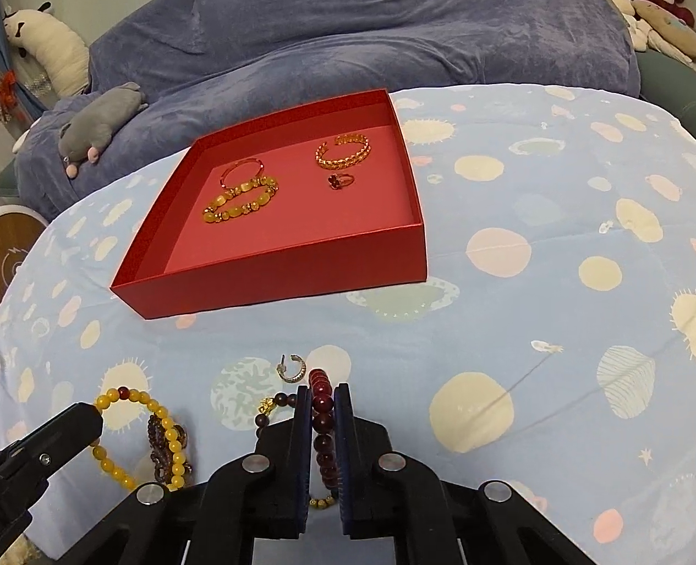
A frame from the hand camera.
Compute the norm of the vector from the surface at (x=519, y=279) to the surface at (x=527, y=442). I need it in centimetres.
10.6
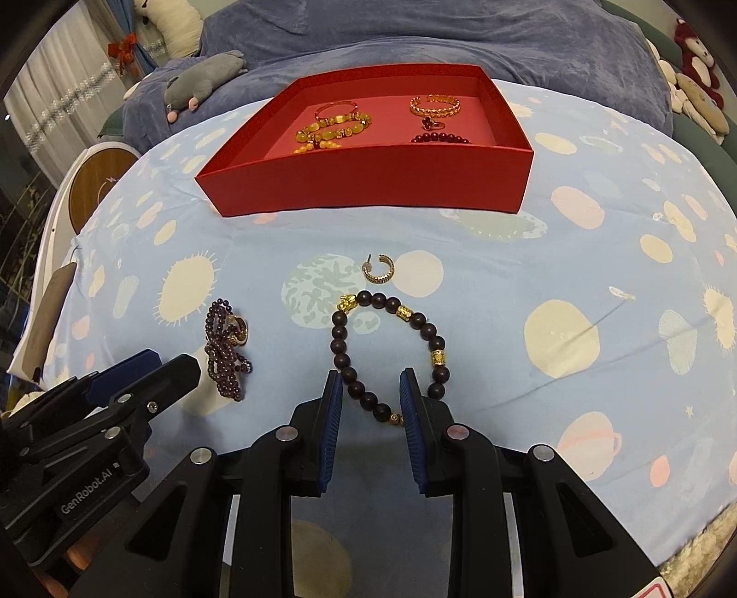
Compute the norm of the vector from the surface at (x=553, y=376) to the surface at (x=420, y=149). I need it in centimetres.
13.9
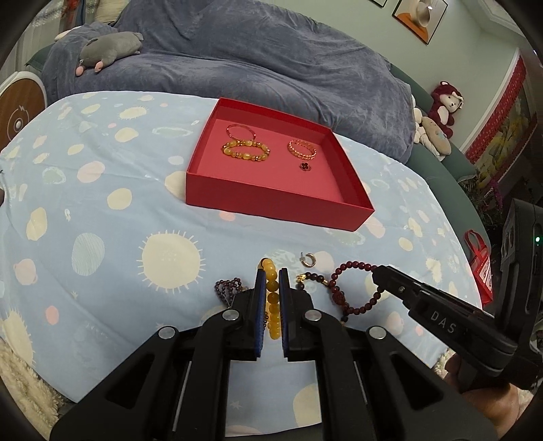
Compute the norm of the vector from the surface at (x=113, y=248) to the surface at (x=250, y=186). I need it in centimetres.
16.0
